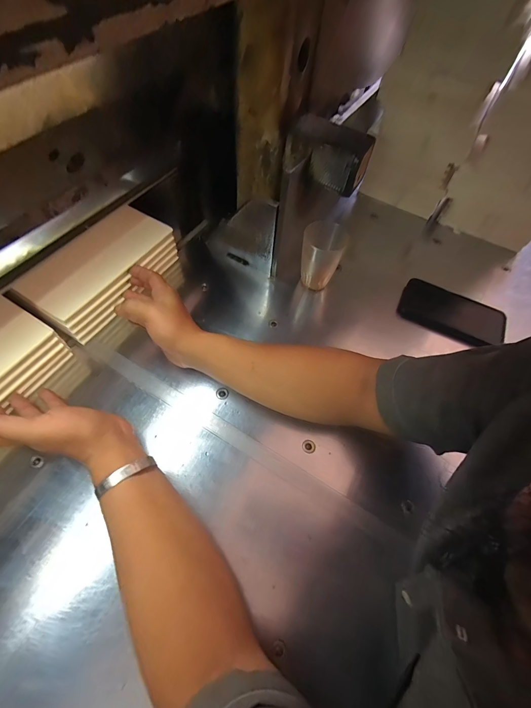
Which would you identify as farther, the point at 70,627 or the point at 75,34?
the point at 70,627

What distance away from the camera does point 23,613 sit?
302 mm

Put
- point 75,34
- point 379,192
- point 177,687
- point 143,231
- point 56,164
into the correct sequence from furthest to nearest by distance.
1. point 379,192
2. point 143,231
3. point 56,164
4. point 177,687
5. point 75,34

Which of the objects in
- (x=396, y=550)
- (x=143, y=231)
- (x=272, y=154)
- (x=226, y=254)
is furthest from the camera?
(x=226, y=254)

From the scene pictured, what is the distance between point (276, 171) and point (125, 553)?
493 millimetres

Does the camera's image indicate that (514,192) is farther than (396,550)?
Yes

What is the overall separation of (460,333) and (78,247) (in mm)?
611

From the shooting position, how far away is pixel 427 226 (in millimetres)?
623

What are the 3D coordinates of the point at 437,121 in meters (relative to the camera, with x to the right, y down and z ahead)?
(0.264, -0.358, 0.478)

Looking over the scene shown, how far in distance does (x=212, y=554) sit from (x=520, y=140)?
68.2 centimetres

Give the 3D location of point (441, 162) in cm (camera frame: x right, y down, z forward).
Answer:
(30.6, -33.2, 53.9)

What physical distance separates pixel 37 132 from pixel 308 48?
1.089 ft

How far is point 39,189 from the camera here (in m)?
0.293

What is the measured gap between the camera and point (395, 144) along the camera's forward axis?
54.4cm

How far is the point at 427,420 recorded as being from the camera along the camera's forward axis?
0.996 ft

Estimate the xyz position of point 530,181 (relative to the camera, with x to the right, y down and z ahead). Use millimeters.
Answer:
(428, -279, 501)

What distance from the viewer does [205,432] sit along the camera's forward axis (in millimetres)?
403

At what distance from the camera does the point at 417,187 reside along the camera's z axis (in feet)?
1.952

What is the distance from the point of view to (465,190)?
0.548 m

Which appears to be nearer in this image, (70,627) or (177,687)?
(177,687)

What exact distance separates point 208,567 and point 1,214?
37.6 centimetres

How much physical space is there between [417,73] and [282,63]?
0.810ft

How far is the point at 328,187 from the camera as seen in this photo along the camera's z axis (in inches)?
16.86
